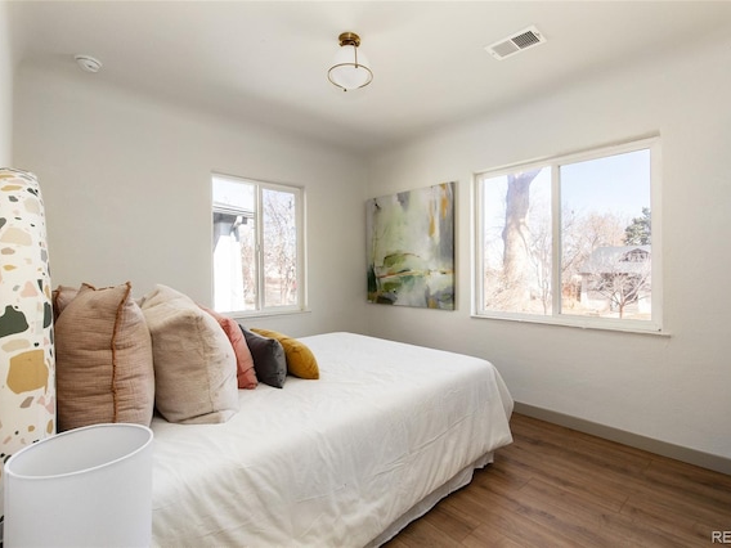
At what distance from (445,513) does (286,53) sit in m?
2.84

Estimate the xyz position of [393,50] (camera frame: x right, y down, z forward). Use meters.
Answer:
(0.18, -1.43, 2.33)

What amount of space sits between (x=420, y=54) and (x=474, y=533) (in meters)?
2.73

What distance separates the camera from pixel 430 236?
3.74 metres

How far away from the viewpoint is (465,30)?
212 centimetres

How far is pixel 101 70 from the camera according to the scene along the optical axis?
8.54 ft

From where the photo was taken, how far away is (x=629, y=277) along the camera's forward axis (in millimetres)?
2545

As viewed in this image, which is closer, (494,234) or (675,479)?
(675,479)

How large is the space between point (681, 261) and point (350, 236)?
310cm

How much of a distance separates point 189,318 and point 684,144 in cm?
300

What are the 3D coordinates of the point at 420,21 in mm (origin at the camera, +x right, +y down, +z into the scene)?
(314, -1428, 2053)

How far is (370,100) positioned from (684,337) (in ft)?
9.33

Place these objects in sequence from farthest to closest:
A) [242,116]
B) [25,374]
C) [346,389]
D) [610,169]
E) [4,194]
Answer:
[242,116] > [610,169] > [346,389] > [4,194] > [25,374]

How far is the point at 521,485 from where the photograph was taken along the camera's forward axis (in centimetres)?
205

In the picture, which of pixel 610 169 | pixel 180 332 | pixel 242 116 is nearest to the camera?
pixel 180 332

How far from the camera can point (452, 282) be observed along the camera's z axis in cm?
356

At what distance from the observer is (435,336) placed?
148 inches

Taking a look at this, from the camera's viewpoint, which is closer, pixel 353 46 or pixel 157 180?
pixel 353 46

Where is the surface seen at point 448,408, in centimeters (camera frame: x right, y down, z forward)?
(45, 72, 193)

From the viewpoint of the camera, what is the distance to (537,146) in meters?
2.95

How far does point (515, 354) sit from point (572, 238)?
1.07 m

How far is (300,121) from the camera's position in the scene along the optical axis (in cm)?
347

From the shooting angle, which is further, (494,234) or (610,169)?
(494,234)
